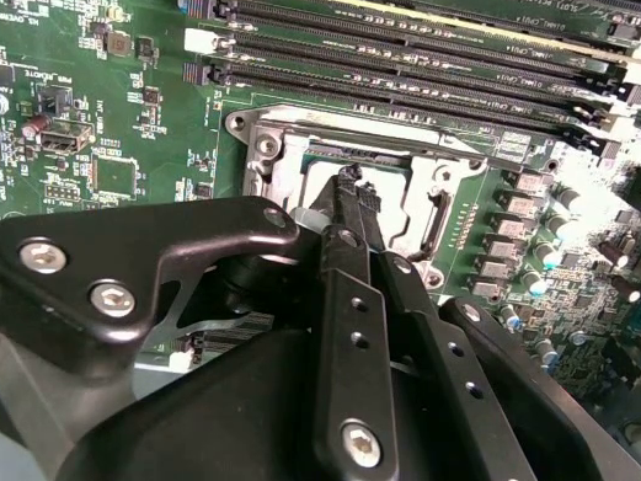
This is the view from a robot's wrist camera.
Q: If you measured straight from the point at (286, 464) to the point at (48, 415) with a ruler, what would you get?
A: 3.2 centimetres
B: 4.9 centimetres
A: A
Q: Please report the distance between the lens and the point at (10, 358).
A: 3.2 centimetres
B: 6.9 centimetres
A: B
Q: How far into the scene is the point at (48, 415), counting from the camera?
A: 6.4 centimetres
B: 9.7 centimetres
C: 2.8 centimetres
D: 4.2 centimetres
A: A
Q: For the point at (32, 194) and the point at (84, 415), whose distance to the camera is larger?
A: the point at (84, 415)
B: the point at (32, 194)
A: B
